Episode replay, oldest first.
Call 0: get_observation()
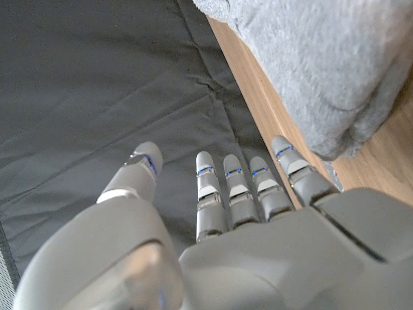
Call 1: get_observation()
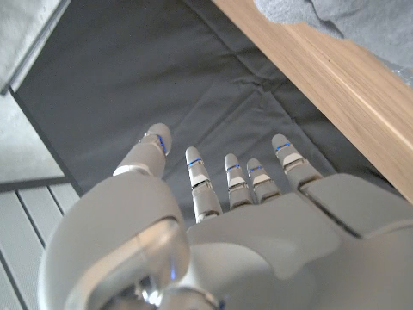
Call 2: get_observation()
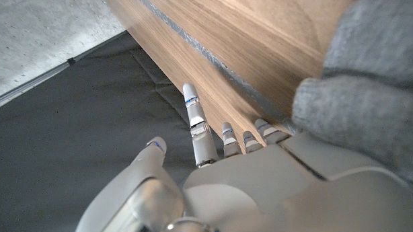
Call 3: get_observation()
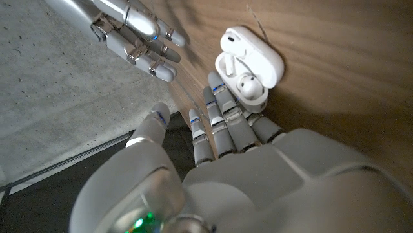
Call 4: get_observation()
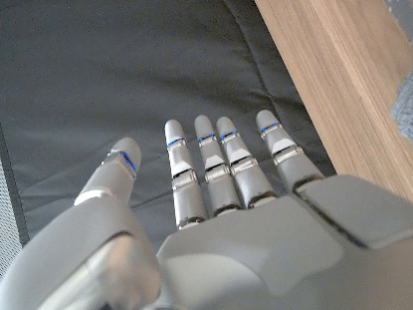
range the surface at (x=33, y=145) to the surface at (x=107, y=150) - 24.8 cm
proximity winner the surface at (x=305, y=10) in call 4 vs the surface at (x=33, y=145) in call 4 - The surface at (x=305, y=10) in call 4
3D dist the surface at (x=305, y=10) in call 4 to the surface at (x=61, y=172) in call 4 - 64.9 cm
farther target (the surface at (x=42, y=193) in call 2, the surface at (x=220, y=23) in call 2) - The surface at (x=42, y=193) in call 2
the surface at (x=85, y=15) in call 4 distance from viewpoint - 59.8 cm
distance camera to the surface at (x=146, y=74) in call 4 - 55.2 cm
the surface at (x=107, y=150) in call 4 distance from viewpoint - 56.4 cm
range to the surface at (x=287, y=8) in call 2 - 7.8 cm
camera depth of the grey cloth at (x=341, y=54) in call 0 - 8.1 cm
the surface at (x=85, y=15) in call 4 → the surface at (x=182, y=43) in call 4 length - 30.7 cm
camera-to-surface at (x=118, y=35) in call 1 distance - 67.8 cm
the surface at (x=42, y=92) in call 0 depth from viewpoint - 65.8 cm
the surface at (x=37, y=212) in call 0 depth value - 64.6 cm
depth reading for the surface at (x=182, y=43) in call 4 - 53.8 cm
